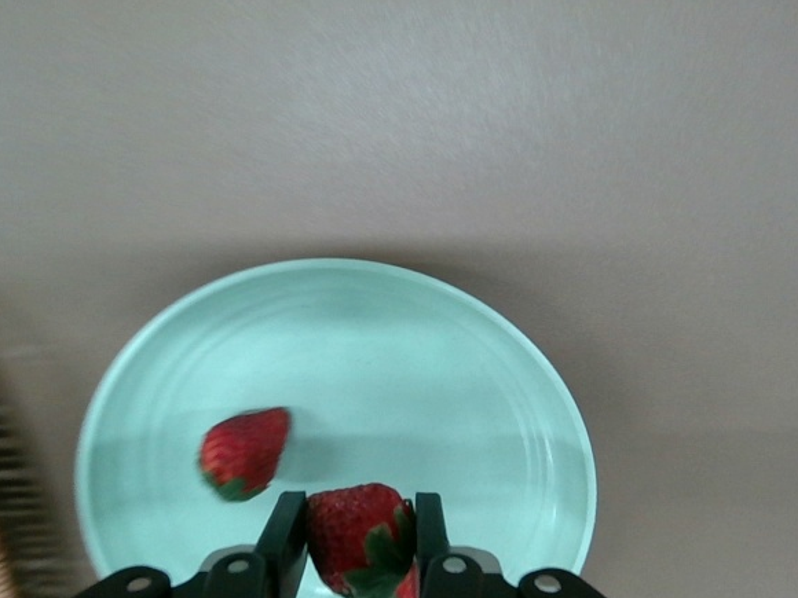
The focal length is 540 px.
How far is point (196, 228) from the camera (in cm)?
20.3
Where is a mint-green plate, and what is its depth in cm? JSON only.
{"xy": [413, 391], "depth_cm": 21.4}
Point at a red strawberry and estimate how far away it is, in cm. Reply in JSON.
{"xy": [242, 447], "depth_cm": 19.3}
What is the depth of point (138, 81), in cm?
19.0
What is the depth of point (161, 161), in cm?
19.7
